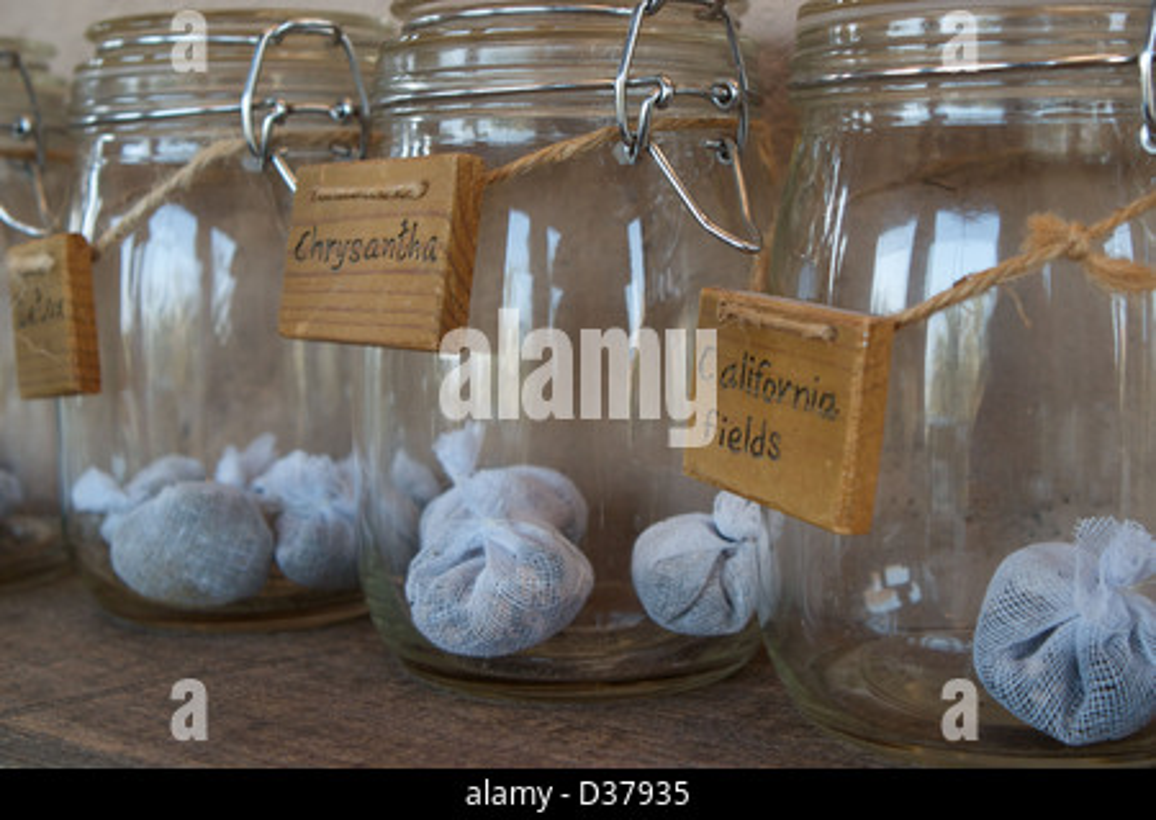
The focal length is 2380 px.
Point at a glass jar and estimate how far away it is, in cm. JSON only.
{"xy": [201, 325], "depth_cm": 67.9}
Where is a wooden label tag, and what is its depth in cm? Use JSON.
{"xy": [795, 407], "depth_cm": 52.3}
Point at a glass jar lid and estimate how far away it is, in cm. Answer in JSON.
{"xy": [222, 68], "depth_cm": 66.4}
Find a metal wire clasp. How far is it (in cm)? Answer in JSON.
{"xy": [286, 109], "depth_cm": 63.5}
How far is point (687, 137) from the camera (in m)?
0.598
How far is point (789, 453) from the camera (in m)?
0.524
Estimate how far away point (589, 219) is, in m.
0.593
